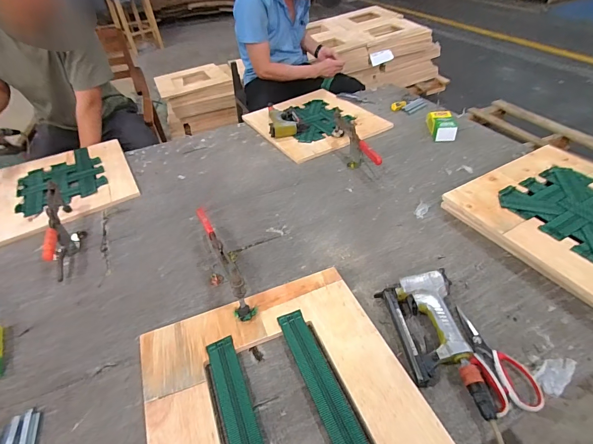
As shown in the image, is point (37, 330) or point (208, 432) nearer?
point (208, 432)

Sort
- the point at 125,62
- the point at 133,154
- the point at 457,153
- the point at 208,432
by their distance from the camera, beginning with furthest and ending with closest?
1. the point at 125,62
2. the point at 133,154
3. the point at 457,153
4. the point at 208,432

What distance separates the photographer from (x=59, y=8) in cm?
103.1

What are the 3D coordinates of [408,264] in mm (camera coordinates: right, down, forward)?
(243, 92, 716)

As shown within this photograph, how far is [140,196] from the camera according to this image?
97.7 centimetres

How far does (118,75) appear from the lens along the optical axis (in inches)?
62.49

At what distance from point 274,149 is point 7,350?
848mm

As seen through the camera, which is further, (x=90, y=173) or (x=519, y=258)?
(x=90, y=173)

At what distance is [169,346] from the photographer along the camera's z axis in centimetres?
59.8

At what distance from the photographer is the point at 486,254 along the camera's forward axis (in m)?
0.72

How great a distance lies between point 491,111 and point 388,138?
1.36 metres

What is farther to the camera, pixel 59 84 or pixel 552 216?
pixel 59 84

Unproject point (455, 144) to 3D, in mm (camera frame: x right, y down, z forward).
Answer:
(510, -248, 1058)

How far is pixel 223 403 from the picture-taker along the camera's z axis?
0.52 m

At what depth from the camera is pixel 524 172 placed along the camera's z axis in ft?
2.72

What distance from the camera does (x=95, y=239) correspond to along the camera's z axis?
84.7 cm

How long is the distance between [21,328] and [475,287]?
91.4 centimetres

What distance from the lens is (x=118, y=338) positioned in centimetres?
63.3

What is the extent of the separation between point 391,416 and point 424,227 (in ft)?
1.43

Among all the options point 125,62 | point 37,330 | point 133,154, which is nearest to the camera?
point 37,330

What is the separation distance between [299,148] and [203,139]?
373 mm

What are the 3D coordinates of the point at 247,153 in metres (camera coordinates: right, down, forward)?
(-0.169, -0.237, 1.135)

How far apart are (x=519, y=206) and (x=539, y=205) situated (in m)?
0.05
